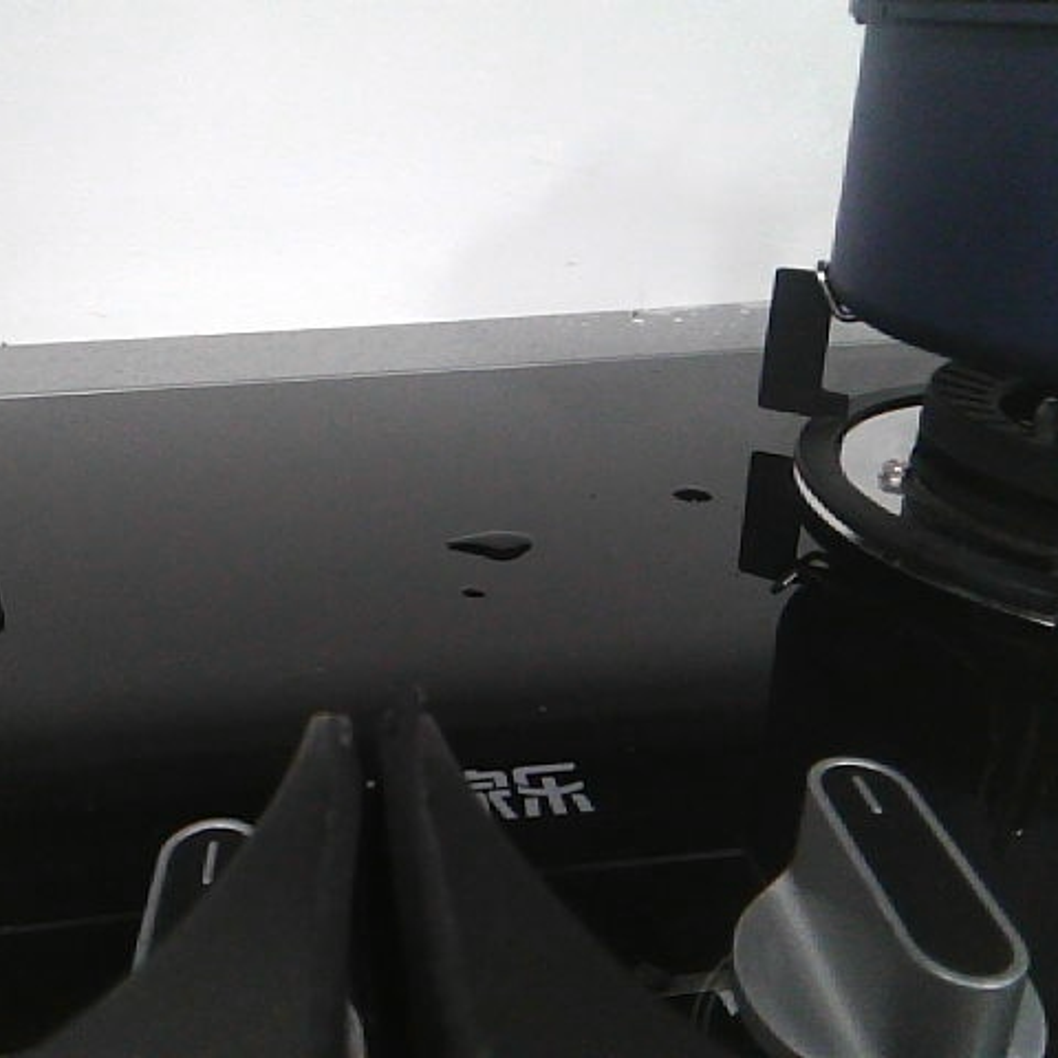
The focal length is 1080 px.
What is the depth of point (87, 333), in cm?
53.8
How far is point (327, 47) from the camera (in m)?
0.500
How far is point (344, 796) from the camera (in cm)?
9.2
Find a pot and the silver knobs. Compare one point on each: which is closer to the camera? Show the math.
Pot: pixel (964, 179), depth ~ 26.5 cm
Silver knobs: pixel (878, 915), depth ~ 14.6 cm
Compare the depths: 14.6 < 26.5
Closer: silver knobs
